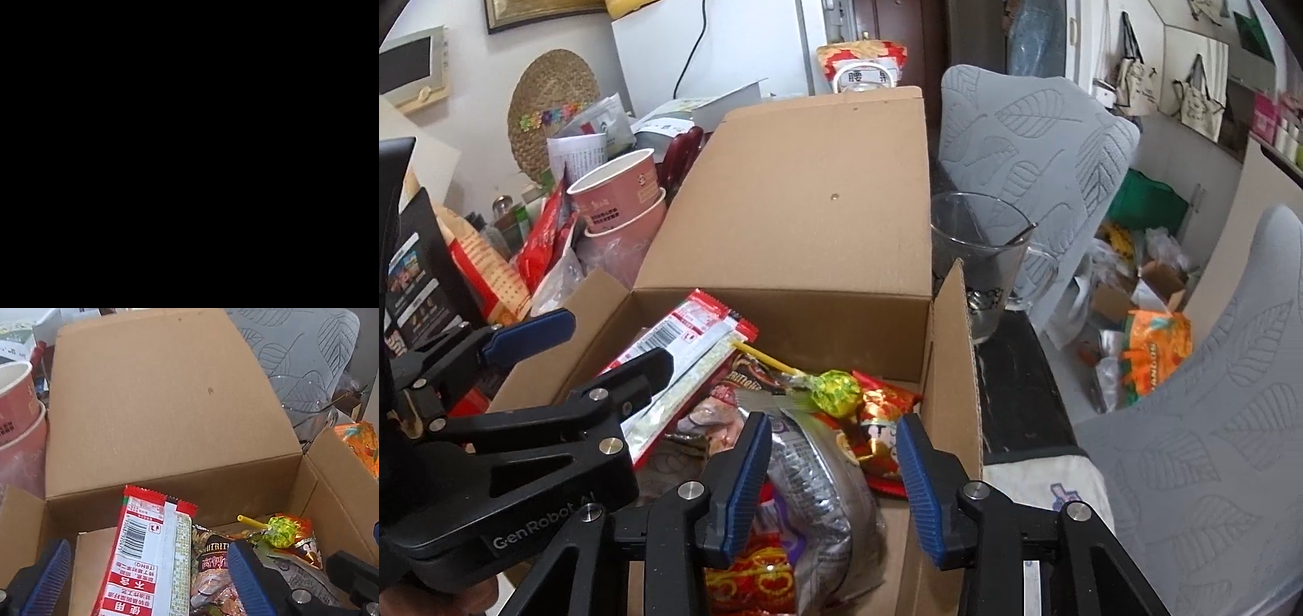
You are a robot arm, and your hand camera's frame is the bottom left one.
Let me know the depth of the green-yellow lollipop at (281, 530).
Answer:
0.195 m
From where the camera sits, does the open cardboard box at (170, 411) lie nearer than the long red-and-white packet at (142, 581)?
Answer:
Nope
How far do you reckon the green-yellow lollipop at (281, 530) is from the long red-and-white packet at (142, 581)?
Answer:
0.109 m
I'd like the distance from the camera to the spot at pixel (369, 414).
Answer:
1.425 m
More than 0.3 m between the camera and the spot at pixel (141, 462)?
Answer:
Nope
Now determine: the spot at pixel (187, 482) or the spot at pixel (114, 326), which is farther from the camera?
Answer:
The spot at pixel (114, 326)
